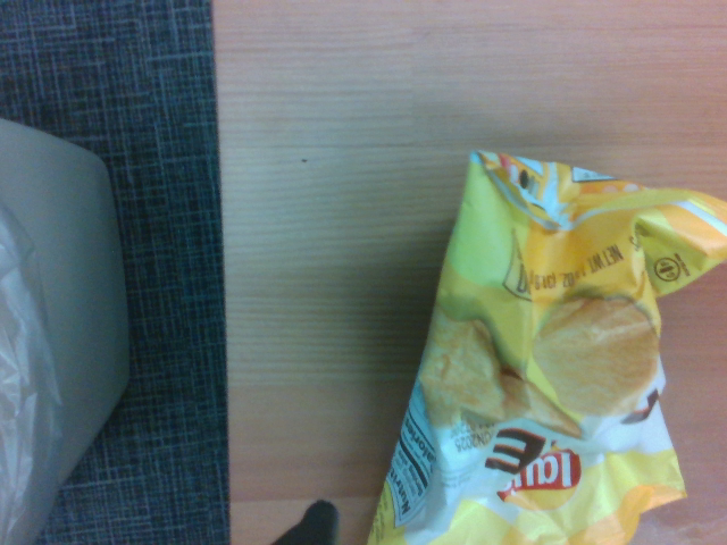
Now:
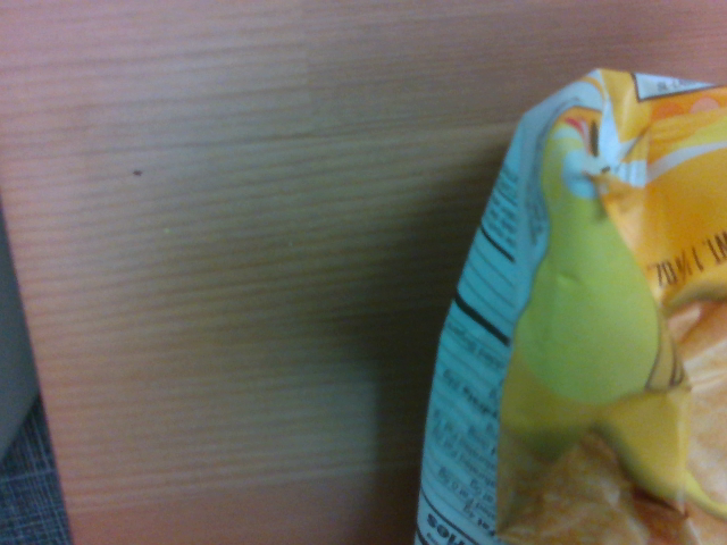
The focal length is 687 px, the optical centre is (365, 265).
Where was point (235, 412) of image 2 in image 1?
[346, 325]
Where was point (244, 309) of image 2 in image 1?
[359, 254]
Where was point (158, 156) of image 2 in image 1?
[318, 151]
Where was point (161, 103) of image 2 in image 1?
[324, 120]
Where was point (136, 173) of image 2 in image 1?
[303, 160]
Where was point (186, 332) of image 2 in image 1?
[321, 266]
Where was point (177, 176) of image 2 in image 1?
[328, 165]
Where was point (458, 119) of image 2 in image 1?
[504, 142]
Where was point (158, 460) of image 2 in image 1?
[293, 354]
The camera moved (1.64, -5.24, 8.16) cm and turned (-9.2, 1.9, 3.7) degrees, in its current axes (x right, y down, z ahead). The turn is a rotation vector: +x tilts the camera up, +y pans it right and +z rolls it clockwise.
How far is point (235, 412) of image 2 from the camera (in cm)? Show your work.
In image 1: (346, 325)
Lens distortion: small
Corrected for the turn = (346, 325) rotated by (9.2, -1.9, -3.7) degrees = (324, 216)
Disparity in y = 216 − 412 = -196 px
Pixels from centre = 216 − 265 = -49 px
Depth = (focal length × move down − pixels from centre × move ahead) / disparity = (687 × (-5.24) − (-49) × 8.16) / (-196) = (-3599.88 − (-399.84)) / (-196) = -3200.04 / (-196) = 16.3 cm
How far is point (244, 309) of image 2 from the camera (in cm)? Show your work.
In image 1: (359, 254)
Lens distortion: small
Corrected for the turn = (359, 254) rotated by (9.2, -1.9, -3.7) degrees = (332, 144)
Disparity in y = 144 − 309 = -165 px
Pixels from centre = 144 − 265 = -121 px
Depth = (focal length × move down − pixels from centre × move ahead) / disparity = (687 × (-5.24) − (-121) × 8.16) / (-165) = (-3599.88 − (-987.36)) / (-165) = -2612.52 / (-165) = 15.8 cm
